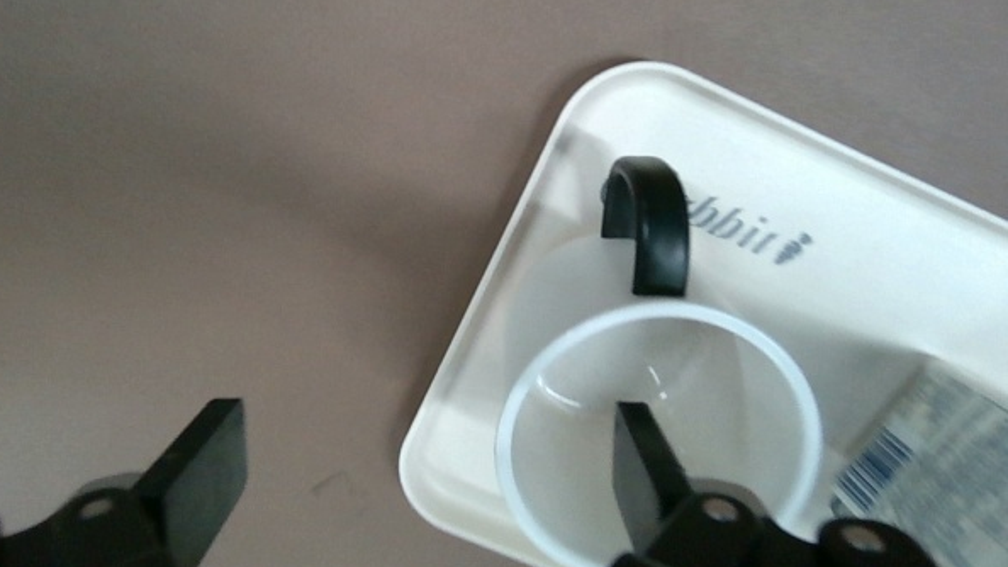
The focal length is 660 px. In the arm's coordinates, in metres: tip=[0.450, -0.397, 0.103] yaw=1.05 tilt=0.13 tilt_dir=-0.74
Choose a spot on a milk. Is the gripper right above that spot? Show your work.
Milk: at (922, 447)
Where the gripper would land: (453, 282)
Gap right in the image ≈ 0.182 m
Gap up in the image ≈ -0.058 m
Image right, in the arm's axes = (cos(yaw), sin(yaw)) = (cos(1.05), sin(1.05)) = (0.498, 0.867)
Image up, in the arm's axes = (-sin(yaw), cos(yaw)) = (-0.867, 0.498)
Move = gap right × image right + gap up × image up = 0.182 × (0.498, 0.867) + (-0.058) × (-0.867, 0.498) = (0.141, 0.129) m
New position = tip + move = (0.450, -0.397) + (0.141, 0.129) = (0.591, -0.268) m
Length of the move = √(0.141² + 0.129²) = 0.191 m
Lined up (within 0.02 m)? 0.191 ≥ 0.02, so no
